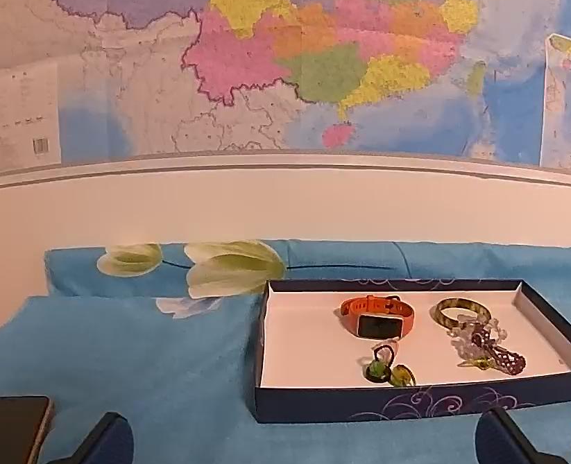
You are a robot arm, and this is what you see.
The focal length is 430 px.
In this photo, of the dark blue tray @ (x=429, y=401) and point (x=194, y=167), the one closer to the camera is the dark blue tray @ (x=429, y=401).
Seen from the camera, the orange smartwatch @ (x=378, y=318) lies at a depth of 15.0 inches.
The estimated depth of the map @ (x=300, y=5) from the camera is 18.0 inches.
Of point (x=193, y=388) and point (x=418, y=283), the more distant from the viewpoint is point (x=418, y=283).
From the camera's viewpoint, the closer of point (x=3, y=134) and point (x=390, y=307) is point (x=390, y=307).
From the lens, point (x=557, y=306) is about 17.3 inches away.
The camera is separated from point (x=308, y=9) by 18.0 inches.
